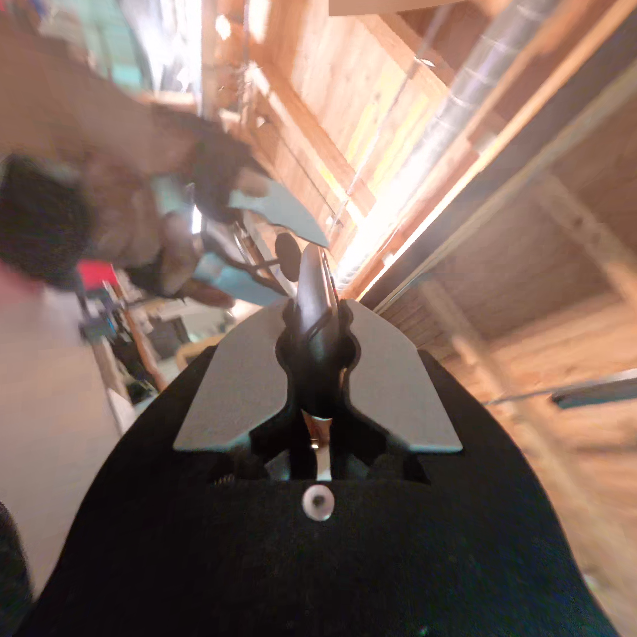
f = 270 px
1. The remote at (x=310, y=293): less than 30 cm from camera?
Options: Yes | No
Yes
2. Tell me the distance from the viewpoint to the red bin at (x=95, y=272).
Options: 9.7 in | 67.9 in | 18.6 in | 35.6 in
18.6 in
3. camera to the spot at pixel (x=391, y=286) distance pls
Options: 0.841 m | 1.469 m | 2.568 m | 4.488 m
2.568 m
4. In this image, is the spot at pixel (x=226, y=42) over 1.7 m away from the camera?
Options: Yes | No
Yes
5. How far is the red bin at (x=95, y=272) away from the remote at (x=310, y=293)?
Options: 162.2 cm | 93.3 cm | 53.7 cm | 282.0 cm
53.7 cm
